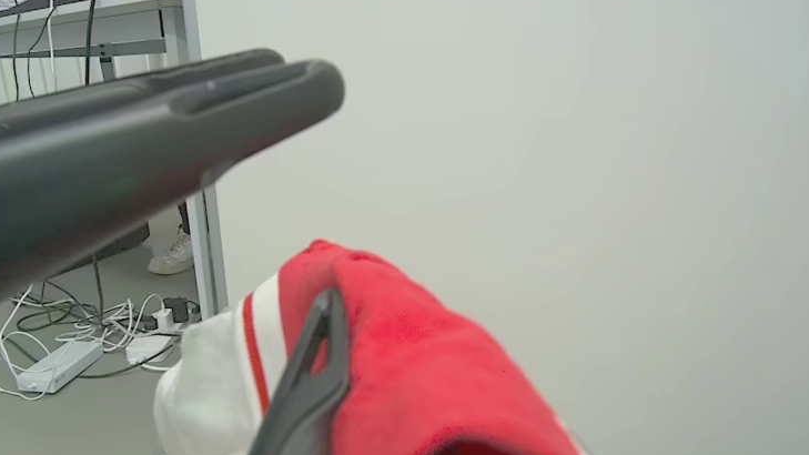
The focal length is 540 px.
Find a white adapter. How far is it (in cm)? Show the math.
Position in the image: (69, 361)
Opposite edges: (23, 391), (99, 342)
Size in pixels = sqrt((99 - 23)^2 + (391 - 342)^2) = 90 px
Actual size: about 19.8 cm
Depth = focal length * actual size / size in pixels = 540 * 19.8 / 90 = 118.8 cm
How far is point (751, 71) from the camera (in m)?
0.50
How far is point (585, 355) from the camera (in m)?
0.67
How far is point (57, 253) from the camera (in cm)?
8.0
